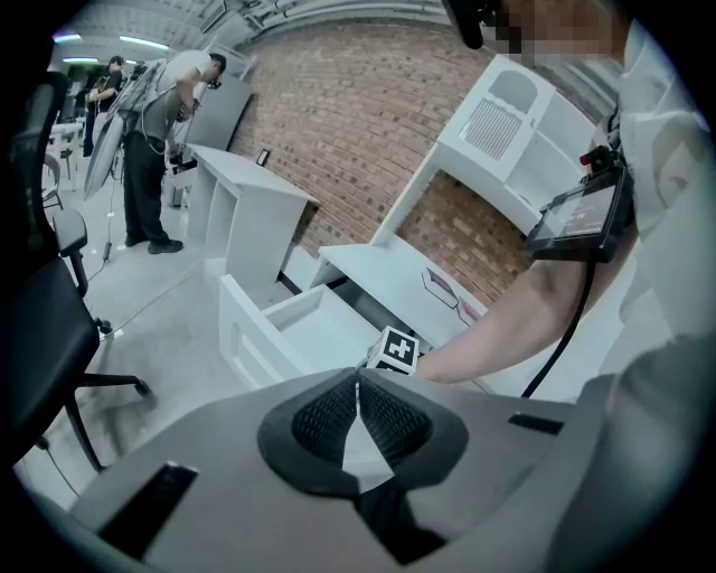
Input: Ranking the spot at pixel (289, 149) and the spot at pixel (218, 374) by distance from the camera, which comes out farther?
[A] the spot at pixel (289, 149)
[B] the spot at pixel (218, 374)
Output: A
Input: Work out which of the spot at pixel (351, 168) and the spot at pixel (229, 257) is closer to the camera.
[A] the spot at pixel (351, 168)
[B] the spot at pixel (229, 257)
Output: B
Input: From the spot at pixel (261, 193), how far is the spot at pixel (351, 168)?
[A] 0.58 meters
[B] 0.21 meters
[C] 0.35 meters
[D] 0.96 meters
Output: A
